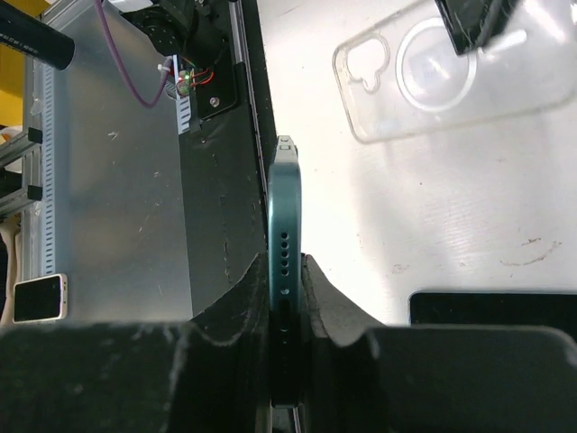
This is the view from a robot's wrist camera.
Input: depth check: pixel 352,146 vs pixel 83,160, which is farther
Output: pixel 83,160
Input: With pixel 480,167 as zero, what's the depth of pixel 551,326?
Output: -4.5 cm
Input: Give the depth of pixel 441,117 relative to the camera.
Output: 35.3 cm
